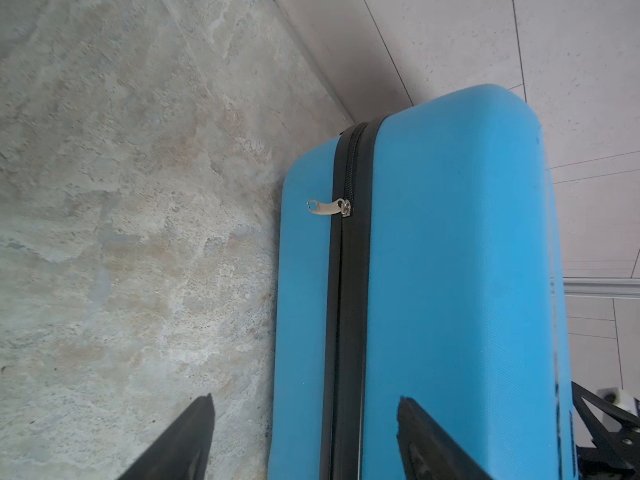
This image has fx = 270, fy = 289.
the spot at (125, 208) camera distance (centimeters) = 18
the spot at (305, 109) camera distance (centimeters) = 32
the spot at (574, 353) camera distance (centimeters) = 65
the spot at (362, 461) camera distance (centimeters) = 16
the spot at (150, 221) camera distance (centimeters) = 19
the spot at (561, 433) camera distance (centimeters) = 14
